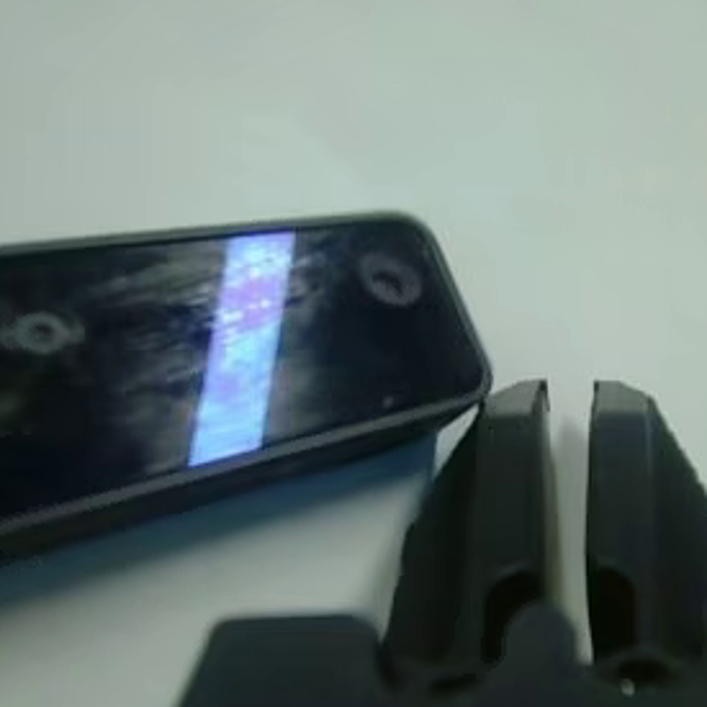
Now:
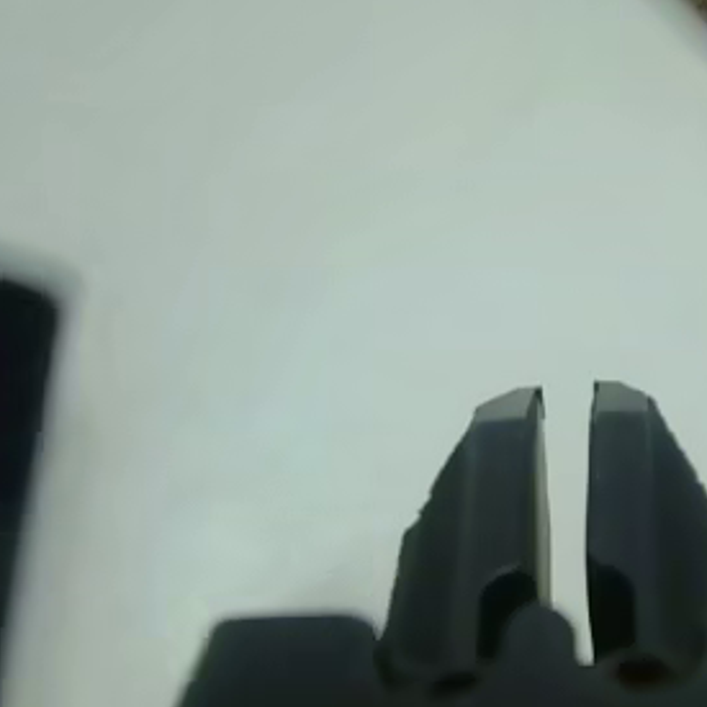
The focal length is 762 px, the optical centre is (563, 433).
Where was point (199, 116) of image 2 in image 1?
out of view
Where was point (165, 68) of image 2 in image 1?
out of view
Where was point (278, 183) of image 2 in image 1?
out of view
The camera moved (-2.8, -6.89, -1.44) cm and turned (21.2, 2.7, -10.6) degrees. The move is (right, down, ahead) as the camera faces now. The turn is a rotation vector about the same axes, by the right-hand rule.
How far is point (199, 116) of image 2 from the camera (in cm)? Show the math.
In image 1: out of view, so can't triangulate
Depth by eye ~ 16.8 cm
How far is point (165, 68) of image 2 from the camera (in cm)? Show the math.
In image 1: out of view, so can't triangulate
Depth by eye ~ 16.9 cm
